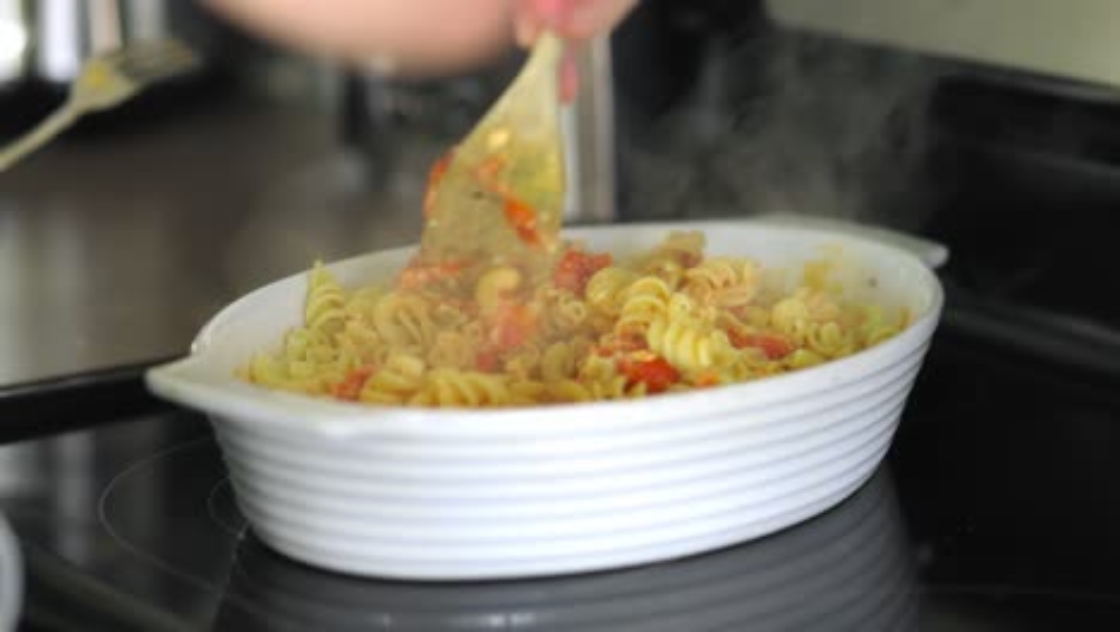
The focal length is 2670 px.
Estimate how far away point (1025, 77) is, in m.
1.189
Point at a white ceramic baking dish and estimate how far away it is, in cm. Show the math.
Pixel: (558, 451)
Endpoints: (235, 472), (903, 400)
Size in the image = sqrt((903 - 235)^2 + (472 - 400)^2) = 672 px
True size ≈ 23.5 cm
Depth = focal length * true size / size in the image = 2670 * 23.5 / 672 = 93.4 cm
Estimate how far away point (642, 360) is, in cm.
97.9
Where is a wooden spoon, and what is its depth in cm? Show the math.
Pixel: (503, 180)
Endpoints: (460, 271), (558, 39)
Size in the image = sqrt((558 - 460)^2 + (271 - 39)^2) = 252 px
True size ≈ 10.1 cm
Depth = focal length * true size / size in the image = 2670 * 10.1 / 252 = 107.0 cm
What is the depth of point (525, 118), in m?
1.073
